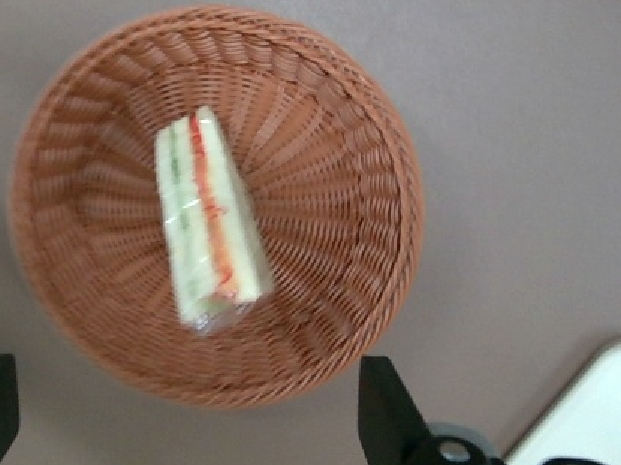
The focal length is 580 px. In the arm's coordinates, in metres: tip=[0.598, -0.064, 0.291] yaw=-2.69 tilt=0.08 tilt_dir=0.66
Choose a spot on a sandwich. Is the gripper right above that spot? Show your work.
Sandwich: at (205, 220)
Going straight down, the gripper lands at: (247, 181)
Error right in the image ≈ -0.023 m
Error up in the image ≈ -0.013 m
Image right, in the arm's axes = (cos(yaw), sin(yaw)) = (cos(-2.69), sin(-2.69)) = (-0.900, -0.436)
Image up, in the arm's axes = (-sin(yaw), cos(yaw)) = (0.436, -0.900)
Move = error right × image right + error up × image up = -0.023 × (-0.900, -0.436) + (-0.013) × (0.436, -0.900) = (0.015, 0.022) m
New position = tip + move = (0.598, -0.064) + (0.015, 0.022) = (0.613, -0.042) m
Length of the move = √(0.015² + 0.022²) = 0.027 m
Lined up (within 0.02 m)? 0.027 ≥ 0.02, so no
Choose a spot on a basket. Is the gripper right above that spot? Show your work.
Basket: at (352, 111)
Going straight down, the gripper lands at: (247, 181)
Error right in the image ≈ 0.073 m
Error up in the image ≈ 0.052 m
Image right, in the arm's axes = (cos(yaw), sin(yaw)) = (cos(-2.69), sin(-2.69)) = (-0.900, -0.436)
Image up, in the arm's axes = (-sin(yaw), cos(yaw)) = (0.436, -0.900)
Move = error right × image right + error up × image up = 0.073 × (-0.900, -0.436) + 0.052 × (0.436, -0.900) = (-0.043, -0.079) m
New position = tip + move = (0.598, -0.064) + (-0.043, -0.079) = (0.555, -0.143) m
Length of the move = √((-0.043)² + (-0.079)²) = 0.090 m
Lined up (within 0.02 m)? 0.090 ≥ 0.02, so no
